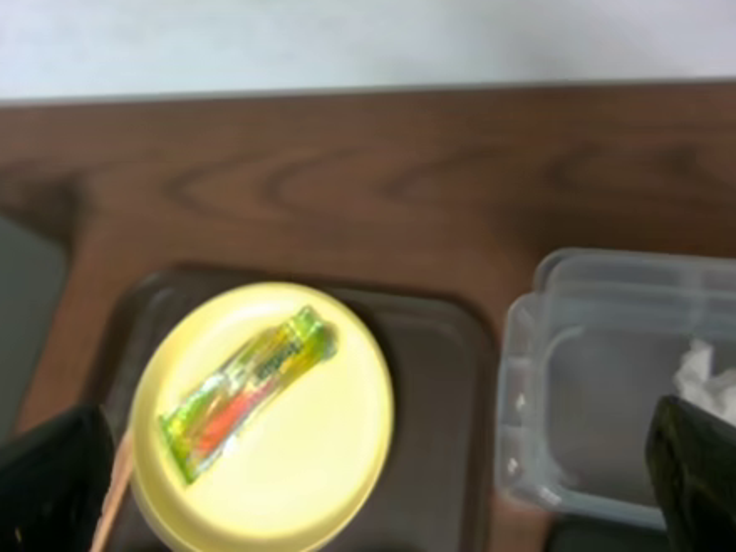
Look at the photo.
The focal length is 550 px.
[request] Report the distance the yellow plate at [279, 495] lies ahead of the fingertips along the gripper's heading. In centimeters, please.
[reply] Around 19.1cm forward.
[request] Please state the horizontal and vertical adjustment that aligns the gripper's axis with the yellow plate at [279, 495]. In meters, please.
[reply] It's 0.062m to the left and 0.233m down in the gripper's frame.
